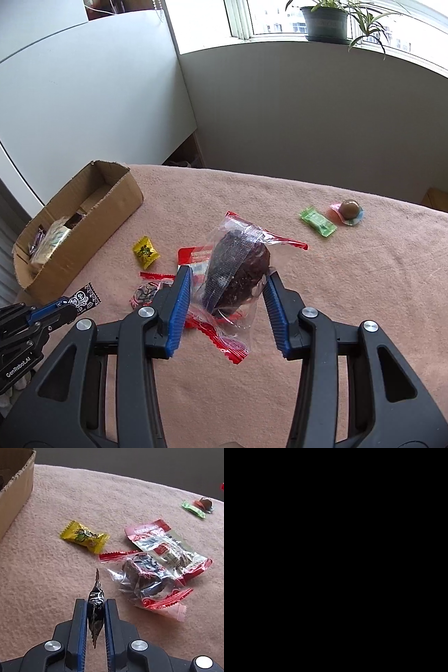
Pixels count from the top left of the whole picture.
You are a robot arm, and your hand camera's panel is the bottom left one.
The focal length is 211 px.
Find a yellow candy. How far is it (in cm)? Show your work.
Location: (84, 536)
Edges: (65, 527), (104, 546)
Apparent size = sqrt((104 - 65)^2 + (546 - 527)^2) = 43 px
True size: about 4.9 cm
Depth = focal length * true size / apparent size = 211 * 4.9 / 43 = 24.0 cm
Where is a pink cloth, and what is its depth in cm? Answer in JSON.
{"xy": [218, 607], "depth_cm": 19.9}
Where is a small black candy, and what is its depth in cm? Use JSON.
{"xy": [95, 612], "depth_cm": 10.6}
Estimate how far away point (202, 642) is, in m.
0.166
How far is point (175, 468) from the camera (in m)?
0.773
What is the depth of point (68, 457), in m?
0.718
